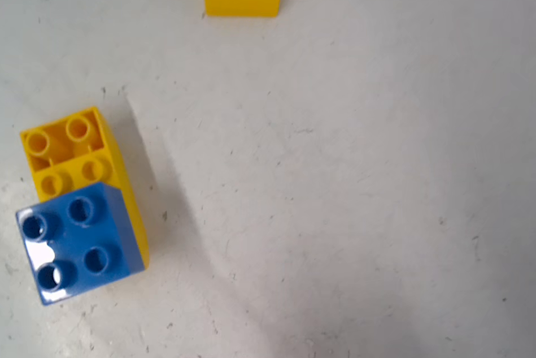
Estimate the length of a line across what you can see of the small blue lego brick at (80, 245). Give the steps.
True size ≈ 3.1 cm
Endpoints: (63, 195), (95, 287)
Size in pixels = √((95 - 63)² + (287 - 195)²) = 97 px
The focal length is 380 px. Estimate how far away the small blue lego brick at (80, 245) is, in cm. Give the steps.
Depth = focal length × true size / size in pixels = 380 × 3.1 / 97 = 12.1 cm
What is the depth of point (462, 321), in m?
0.168
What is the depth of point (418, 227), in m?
0.169
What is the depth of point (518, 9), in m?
0.172
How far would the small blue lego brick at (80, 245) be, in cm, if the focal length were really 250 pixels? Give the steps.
Depth = focal length × true size / size in pixels = 250 × 3.1 / 97 = 8.0 cm
